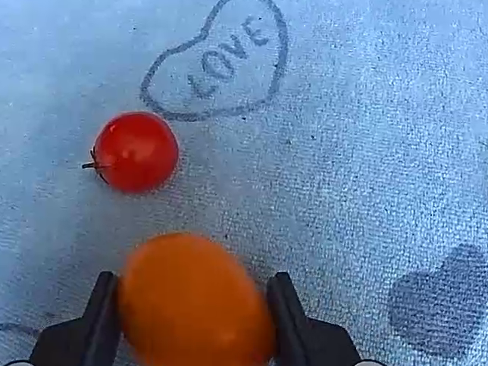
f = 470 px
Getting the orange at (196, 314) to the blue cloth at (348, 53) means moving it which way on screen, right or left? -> right
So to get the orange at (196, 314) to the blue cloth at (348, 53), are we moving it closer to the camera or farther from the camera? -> farther
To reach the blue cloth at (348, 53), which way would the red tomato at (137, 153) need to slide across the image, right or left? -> right
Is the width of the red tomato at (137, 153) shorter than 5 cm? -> Yep
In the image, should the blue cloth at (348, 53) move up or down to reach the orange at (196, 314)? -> down
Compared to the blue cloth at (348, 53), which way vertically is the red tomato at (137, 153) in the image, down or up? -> down
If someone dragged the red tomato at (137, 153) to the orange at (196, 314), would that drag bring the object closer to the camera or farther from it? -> closer
